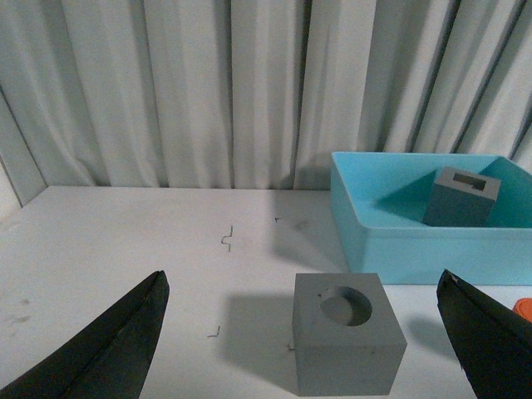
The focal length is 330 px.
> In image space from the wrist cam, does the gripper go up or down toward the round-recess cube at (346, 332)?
Down
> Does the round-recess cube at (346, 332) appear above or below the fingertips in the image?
Below
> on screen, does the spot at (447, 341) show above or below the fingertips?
Below
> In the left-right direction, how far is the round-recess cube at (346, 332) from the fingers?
Right by 6.2 centimetres
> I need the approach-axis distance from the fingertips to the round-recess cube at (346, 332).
11.8 centimetres
